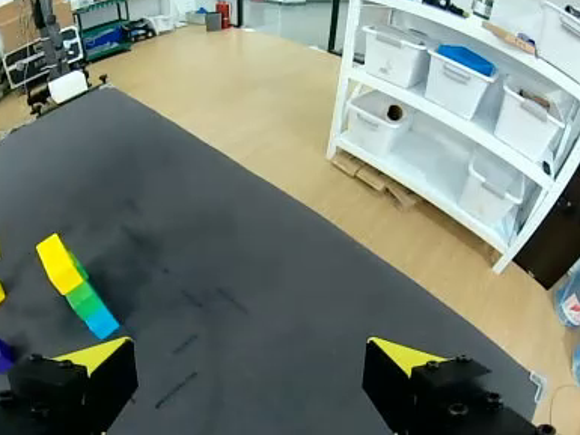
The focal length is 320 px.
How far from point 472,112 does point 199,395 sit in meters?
1.323

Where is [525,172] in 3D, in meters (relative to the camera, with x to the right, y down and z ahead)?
(0.965, -0.194, 1.034)

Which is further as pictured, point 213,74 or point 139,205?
point 213,74

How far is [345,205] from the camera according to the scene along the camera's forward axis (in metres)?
1.524

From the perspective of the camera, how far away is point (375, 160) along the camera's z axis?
5.108 ft

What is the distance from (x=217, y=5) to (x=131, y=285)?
4.082m

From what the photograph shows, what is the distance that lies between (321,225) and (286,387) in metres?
0.233

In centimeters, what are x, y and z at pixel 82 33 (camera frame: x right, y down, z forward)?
(-224.5, -211.1, 255.5)

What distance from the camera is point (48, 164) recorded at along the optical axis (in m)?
0.502

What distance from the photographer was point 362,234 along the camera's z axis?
4.634 feet

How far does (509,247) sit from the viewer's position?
48.15 inches

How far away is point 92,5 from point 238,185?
3565 mm

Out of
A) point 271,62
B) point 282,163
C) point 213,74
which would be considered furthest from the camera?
point 271,62

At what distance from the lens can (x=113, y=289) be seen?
1.143ft

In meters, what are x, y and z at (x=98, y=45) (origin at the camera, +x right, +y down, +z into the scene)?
(-1.993, -1.893, 2.606)

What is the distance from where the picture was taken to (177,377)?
0.288m

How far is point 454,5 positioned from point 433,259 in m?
1.197

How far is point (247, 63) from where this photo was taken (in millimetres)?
2670

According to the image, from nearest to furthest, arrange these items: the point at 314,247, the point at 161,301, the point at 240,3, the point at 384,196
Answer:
1. the point at 161,301
2. the point at 314,247
3. the point at 384,196
4. the point at 240,3

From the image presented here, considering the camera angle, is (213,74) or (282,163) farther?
(213,74)

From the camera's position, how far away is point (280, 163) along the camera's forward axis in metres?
1.708

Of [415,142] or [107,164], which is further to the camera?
[415,142]

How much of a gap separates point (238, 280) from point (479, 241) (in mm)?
1490
